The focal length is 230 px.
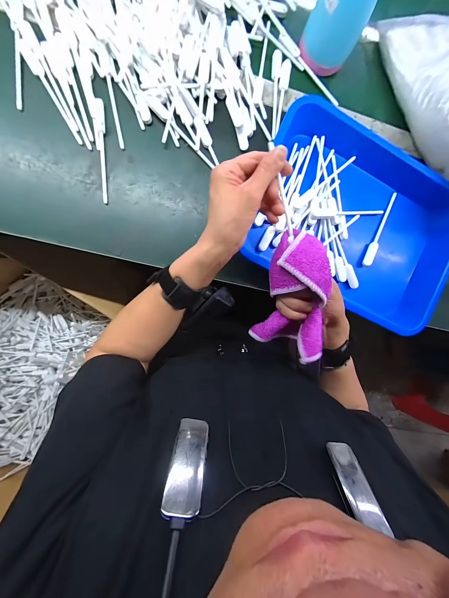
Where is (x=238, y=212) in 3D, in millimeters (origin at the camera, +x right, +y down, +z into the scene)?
(15, -91, 242)

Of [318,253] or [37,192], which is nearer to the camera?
[318,253]

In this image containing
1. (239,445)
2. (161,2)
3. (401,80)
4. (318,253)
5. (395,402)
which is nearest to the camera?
(239,445)

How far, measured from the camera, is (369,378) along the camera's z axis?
1.28 metres

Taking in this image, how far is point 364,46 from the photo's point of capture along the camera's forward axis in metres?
0.42

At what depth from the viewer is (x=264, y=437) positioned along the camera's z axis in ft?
0.70

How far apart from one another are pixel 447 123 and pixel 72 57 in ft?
1.82

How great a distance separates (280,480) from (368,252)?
15.01 inches

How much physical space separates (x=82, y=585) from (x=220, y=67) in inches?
21.66

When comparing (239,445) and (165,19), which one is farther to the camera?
(165,19)

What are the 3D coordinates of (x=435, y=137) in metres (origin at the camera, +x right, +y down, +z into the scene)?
(0.341, -0.261, 0.373)

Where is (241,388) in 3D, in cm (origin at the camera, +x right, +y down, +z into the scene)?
(2.0, 10.3, 26.5)

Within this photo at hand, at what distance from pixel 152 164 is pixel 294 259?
0.27 m

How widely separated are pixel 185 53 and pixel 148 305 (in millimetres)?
364

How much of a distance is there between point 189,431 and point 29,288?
0.73 metres

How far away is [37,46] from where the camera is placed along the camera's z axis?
0.32m

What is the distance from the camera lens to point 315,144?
383 millimetres

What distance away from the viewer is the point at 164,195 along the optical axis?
0.37 m

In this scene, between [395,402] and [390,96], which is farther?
[395,402]

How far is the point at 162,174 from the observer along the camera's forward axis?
1.197ft

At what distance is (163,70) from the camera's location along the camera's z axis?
32.8cm

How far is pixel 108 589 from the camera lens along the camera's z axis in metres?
0.13

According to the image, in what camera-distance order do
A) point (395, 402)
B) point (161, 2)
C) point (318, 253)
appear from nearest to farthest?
point (318, 253)
point (161, 2)
point (395, 402)
